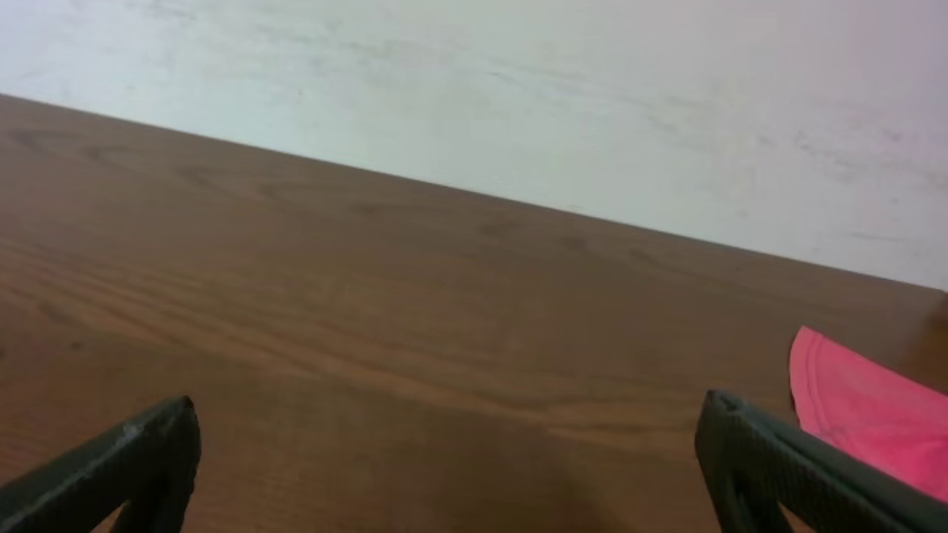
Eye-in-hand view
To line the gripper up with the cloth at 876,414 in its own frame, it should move 323 mm right and 197 mm down.
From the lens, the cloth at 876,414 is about 375 mm away.
